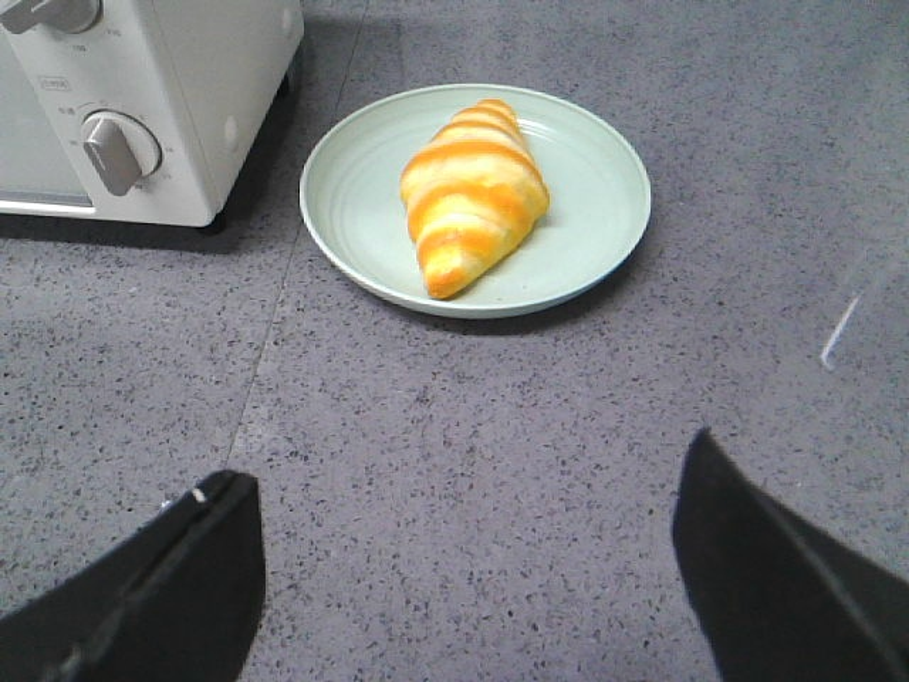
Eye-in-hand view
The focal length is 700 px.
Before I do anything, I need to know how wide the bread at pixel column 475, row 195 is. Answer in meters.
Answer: about 0.075 meters
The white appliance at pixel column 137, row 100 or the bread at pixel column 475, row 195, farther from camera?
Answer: the bread
